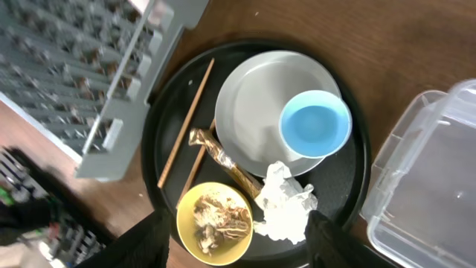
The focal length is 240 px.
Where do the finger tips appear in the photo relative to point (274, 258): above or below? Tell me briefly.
The finger tips appear above point (274, 258) in the photo.

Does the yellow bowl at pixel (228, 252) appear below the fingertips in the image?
Yes.

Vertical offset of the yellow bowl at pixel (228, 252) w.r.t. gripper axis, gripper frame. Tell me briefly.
Nudge it 237 millimeters down.

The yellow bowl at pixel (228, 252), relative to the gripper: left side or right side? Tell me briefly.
Left, judging by the image.

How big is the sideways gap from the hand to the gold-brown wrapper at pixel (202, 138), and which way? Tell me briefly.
From here, 54 millimeters left.

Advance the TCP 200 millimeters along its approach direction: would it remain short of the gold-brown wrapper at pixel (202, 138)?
yes

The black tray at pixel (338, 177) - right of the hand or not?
yes

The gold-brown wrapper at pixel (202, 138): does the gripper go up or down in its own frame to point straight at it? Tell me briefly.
You'd move down.

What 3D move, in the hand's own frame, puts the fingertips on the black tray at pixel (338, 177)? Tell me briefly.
You'd move 144 millimeters right, 129 millimeters down and 215 millimeters forward.

